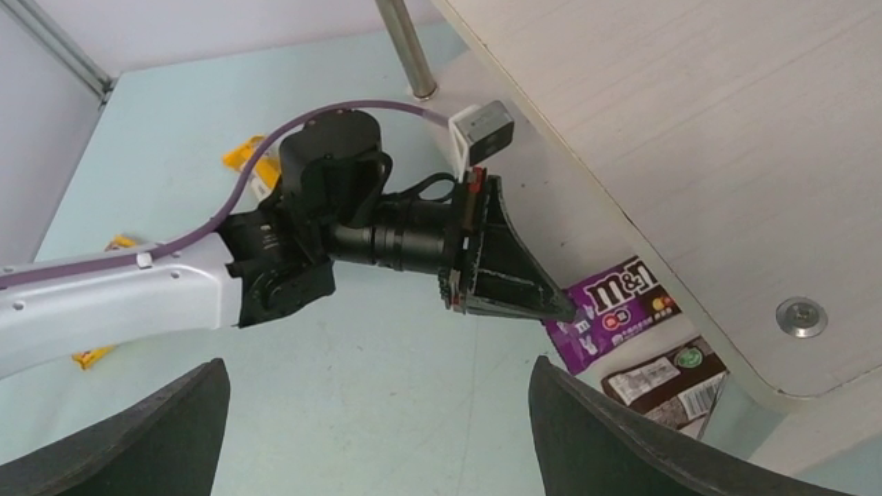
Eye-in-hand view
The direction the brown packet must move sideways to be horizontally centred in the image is left.
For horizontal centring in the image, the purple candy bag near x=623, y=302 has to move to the left.
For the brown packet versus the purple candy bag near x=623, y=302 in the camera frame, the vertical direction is down.
